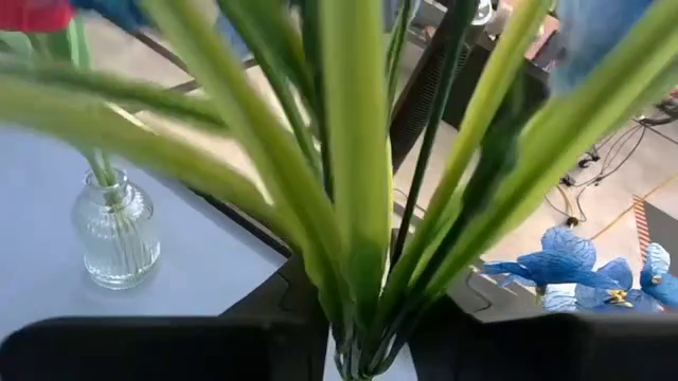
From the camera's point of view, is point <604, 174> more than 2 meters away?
yep
